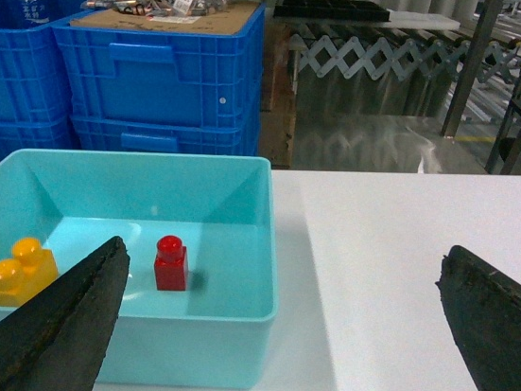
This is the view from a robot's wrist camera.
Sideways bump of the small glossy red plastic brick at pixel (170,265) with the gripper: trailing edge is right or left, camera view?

right

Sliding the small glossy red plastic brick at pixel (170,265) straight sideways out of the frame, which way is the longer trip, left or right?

right

